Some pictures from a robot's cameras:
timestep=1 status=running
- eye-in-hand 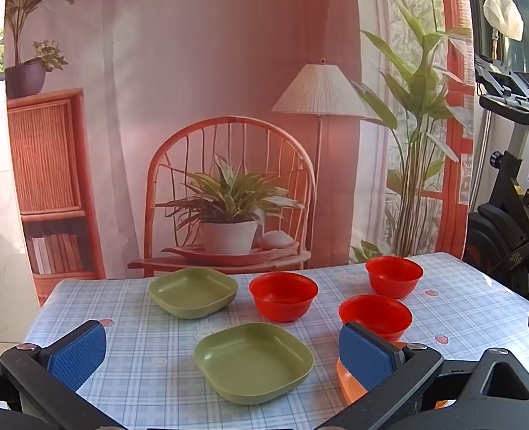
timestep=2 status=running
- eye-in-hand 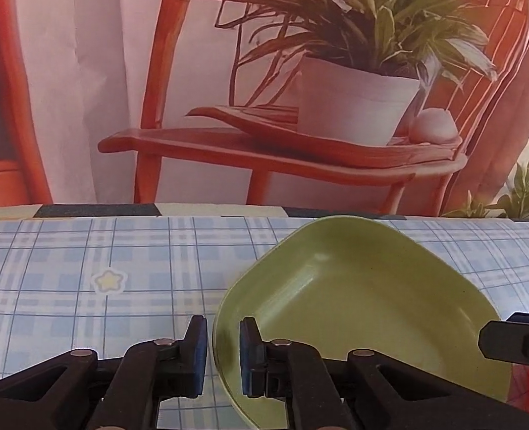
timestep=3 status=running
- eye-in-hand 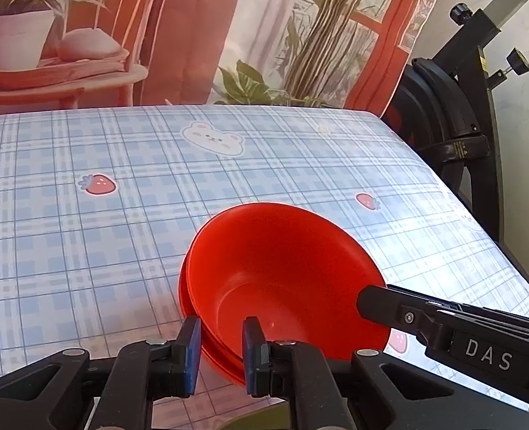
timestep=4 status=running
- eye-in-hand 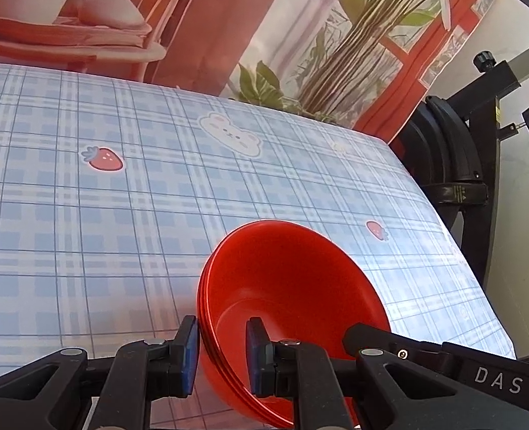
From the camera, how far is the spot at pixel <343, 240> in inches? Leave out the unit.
13.2

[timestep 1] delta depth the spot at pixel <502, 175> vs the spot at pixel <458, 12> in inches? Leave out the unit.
5.3

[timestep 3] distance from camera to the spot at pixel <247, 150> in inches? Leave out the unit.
15.1

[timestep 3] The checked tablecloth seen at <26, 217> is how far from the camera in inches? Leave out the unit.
9.4

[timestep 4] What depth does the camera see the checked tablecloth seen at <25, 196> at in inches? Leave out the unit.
7.8

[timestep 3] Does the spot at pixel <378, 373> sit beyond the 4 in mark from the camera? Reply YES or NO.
NO

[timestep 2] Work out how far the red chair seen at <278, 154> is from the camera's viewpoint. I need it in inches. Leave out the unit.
15.5

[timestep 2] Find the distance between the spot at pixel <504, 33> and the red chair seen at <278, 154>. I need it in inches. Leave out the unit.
12.1

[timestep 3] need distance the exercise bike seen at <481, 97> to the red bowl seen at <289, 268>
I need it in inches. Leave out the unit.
27.2

